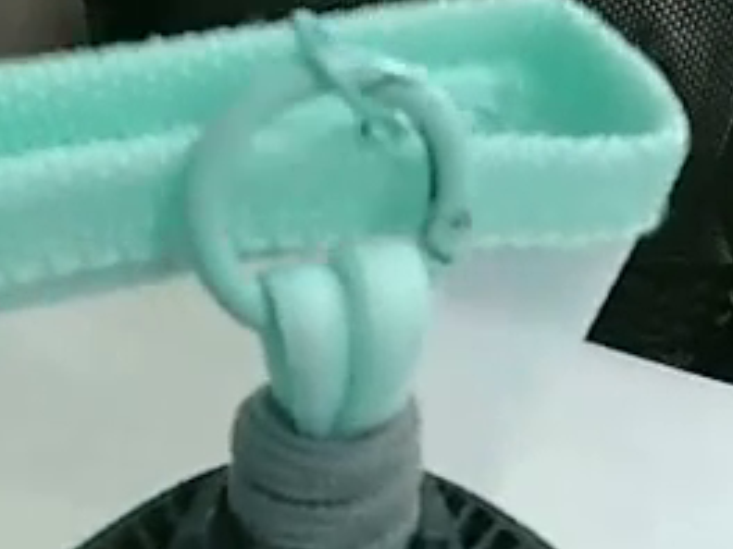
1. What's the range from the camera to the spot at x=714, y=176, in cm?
About 56.0 centimetres
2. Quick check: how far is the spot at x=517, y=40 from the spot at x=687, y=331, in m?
About 0.534 metres
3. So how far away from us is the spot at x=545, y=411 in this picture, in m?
About 0.423 metres
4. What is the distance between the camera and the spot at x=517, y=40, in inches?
About 5.2 inches
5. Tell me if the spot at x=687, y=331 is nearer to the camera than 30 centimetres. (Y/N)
N
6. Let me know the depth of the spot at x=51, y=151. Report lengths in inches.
About 4.1 inches
